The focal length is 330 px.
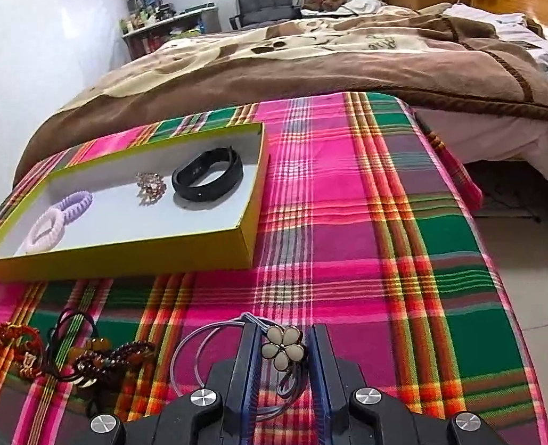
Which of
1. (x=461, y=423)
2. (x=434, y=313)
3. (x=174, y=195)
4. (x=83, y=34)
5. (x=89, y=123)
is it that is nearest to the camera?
(x=461, y=423)

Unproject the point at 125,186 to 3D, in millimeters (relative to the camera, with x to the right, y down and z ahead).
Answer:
(-153, -39, 313)

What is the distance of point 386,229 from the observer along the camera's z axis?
203mm

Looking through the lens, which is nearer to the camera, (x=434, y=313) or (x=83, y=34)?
(x=434, y=313)

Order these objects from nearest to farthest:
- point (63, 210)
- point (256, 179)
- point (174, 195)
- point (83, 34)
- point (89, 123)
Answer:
point (256, 179) → point (174, 195) → point (63, 210) → point (89, 123) → point (83, 34)

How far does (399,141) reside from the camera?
0.288 metres

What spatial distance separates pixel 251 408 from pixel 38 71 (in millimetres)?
2168

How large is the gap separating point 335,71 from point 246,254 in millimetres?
670

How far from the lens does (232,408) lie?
70 mm

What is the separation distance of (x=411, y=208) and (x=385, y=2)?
2835mm

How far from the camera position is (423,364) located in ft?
0.428

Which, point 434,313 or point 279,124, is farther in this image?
point 279,124

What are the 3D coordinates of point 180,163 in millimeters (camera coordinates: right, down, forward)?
(-92, -59, 313)

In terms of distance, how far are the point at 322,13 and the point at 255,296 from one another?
2654 mm

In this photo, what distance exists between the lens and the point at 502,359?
0.394 ft

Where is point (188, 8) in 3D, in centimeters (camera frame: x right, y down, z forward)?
(-77.4, -195.4, 243.4)

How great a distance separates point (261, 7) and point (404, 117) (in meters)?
2.621

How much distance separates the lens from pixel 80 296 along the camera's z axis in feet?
0.674

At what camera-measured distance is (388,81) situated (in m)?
0.650

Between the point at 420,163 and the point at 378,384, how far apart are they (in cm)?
19.4

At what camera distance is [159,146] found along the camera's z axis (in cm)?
31.0

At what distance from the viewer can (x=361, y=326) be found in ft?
0.506

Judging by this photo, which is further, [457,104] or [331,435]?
[457,104]
